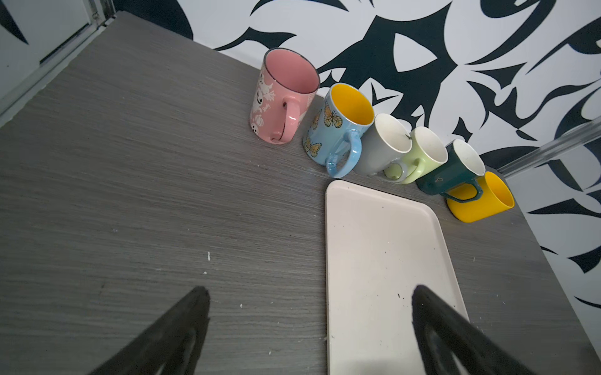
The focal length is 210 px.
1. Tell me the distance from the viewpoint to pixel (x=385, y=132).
0.380 m.
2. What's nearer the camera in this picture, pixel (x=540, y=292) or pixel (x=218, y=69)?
Pixel (x=218, y=69).
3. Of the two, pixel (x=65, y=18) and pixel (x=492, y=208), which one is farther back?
Pixel (x=492, y=208).
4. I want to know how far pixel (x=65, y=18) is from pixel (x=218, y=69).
0.224 m.
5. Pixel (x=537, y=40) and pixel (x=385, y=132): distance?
0.404 m.
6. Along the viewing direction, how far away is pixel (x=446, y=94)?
0.529 m.
